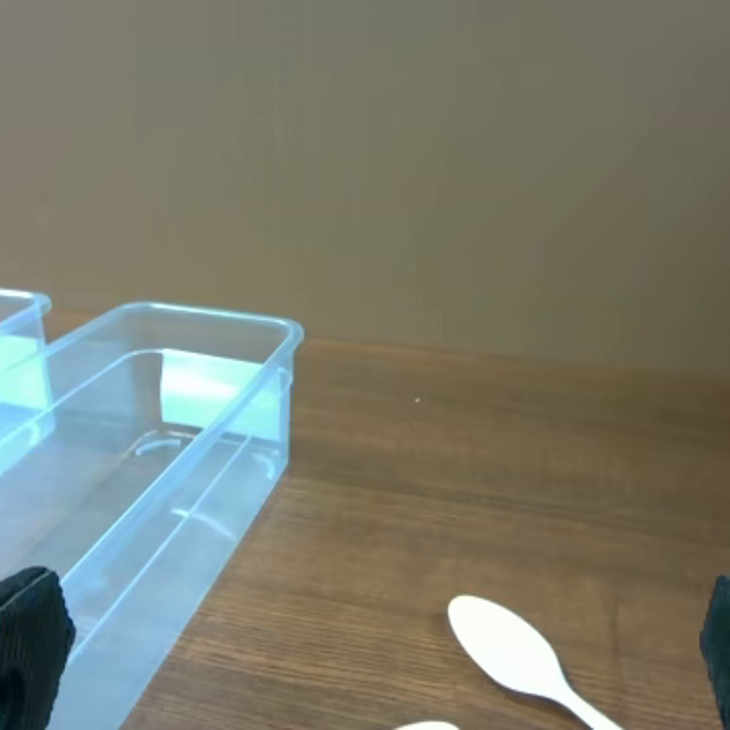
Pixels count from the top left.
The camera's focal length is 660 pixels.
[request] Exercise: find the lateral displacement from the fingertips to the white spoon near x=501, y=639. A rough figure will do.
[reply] right by 55 mm
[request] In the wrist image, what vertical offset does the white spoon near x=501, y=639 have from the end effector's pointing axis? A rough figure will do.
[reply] down by 183 mm
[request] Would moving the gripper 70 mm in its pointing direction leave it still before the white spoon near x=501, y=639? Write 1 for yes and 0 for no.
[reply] 1
